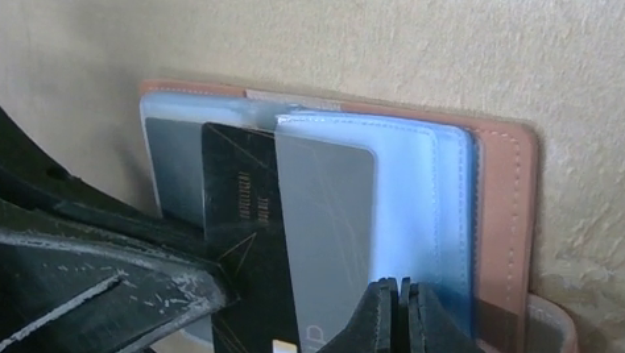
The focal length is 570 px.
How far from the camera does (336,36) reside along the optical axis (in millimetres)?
160

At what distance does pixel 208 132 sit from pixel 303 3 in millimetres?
52

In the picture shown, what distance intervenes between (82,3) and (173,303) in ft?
0.487

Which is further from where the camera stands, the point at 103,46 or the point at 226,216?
the point at 103,46

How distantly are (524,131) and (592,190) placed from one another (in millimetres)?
20

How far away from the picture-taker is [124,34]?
246 mm

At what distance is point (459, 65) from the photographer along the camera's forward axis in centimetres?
13.3

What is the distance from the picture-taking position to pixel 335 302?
0.563 feet

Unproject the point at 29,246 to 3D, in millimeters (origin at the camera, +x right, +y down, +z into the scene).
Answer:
(-87, 22, 197)

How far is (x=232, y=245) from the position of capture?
194mm

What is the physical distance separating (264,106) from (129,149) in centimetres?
11.0

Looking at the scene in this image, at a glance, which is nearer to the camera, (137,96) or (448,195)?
(448,195)

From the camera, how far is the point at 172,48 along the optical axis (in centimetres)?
22.3

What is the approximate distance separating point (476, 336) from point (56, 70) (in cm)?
24.9

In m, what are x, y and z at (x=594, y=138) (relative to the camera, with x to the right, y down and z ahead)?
(0.059, -0.008, 0.113)

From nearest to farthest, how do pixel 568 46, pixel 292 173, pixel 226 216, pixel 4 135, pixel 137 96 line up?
pixel 568 46
pixel 292 173
pixel 226 216
pixel 4 135
pixel 137 96

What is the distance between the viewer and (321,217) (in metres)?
0.166

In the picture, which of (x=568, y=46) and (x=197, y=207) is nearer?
(x=568, y=46)

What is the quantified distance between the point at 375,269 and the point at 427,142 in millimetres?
41

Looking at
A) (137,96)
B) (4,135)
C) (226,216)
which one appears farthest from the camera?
(137,96)

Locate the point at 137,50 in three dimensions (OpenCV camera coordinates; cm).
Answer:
(-6.8, -5.0, 24.2)

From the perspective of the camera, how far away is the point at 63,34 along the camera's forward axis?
28.6 cm

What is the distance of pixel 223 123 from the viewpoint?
18.5cm
